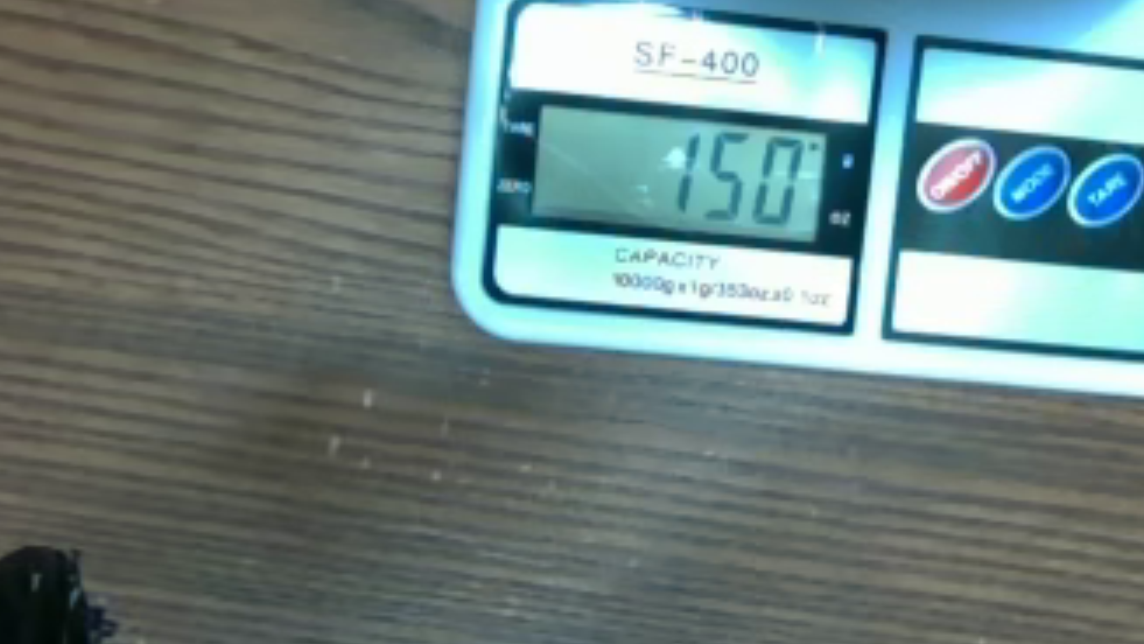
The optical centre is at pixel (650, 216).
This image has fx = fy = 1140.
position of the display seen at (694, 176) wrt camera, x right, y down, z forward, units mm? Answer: (8, -7, 207)
